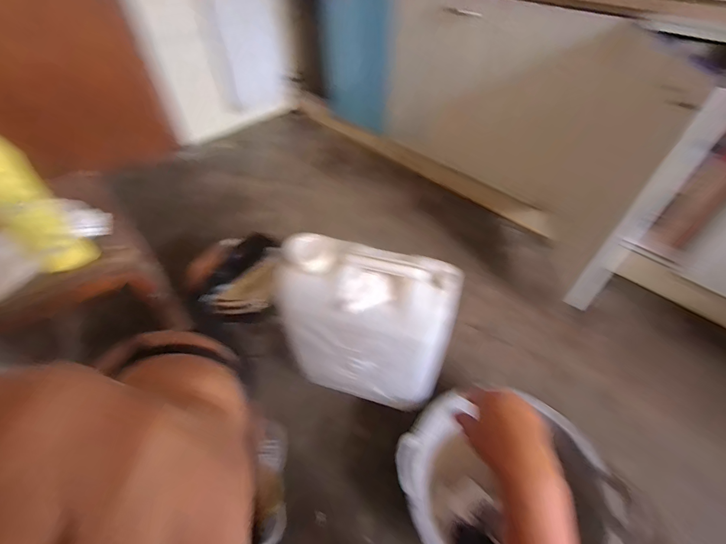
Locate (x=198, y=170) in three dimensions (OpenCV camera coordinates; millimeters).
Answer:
(-855, -525, 1799)

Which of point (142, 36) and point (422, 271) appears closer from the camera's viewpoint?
point (422, 271)

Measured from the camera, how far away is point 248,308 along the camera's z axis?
82.5cm

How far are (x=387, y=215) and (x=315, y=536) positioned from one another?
1.181m

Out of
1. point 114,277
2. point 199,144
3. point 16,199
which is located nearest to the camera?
point 16,199

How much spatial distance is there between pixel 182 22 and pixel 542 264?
1696 mm

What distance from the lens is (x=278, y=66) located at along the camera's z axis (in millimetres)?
1676

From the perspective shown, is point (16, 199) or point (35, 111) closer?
point (16, 199)

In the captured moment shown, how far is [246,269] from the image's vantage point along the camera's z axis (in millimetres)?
868

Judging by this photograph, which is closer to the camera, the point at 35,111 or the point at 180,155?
the point at 35,111

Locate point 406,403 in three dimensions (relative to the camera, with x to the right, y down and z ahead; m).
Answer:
(0.098, 0.295, 0.781)

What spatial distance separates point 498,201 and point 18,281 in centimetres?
128.9

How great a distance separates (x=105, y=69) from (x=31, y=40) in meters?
0.277

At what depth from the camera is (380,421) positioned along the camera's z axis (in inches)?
31.53

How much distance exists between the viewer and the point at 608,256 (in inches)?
32.77

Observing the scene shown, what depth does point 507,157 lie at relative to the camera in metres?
1.211

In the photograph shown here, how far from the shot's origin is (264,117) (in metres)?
1.846

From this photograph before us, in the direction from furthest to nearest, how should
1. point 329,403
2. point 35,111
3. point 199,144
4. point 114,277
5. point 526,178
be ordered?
point 199,144 > point 35,111 > point 526,178 > point 329,403 > point 114,277

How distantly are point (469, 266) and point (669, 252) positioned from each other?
1.953ft

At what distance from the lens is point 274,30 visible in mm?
1540

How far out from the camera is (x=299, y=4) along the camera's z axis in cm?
153.1

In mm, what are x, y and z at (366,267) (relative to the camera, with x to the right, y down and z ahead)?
(6, -8, 643)

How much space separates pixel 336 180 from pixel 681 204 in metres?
1.239
